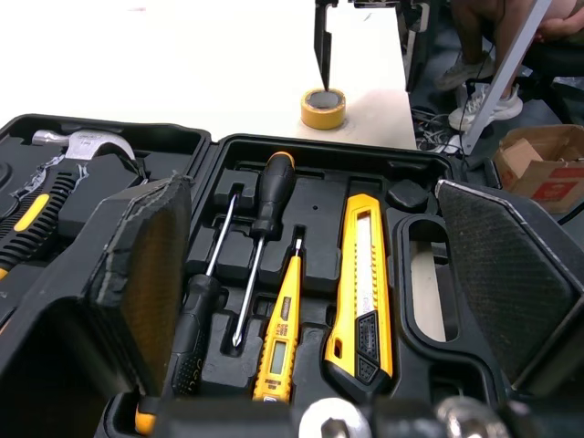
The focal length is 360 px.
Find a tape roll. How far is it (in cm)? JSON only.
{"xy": [323, 107], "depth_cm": 35.8}
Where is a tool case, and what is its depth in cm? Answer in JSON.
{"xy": [79, 355], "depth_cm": 5.9}
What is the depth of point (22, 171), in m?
0.285
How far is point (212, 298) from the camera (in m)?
0.217
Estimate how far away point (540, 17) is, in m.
1.033
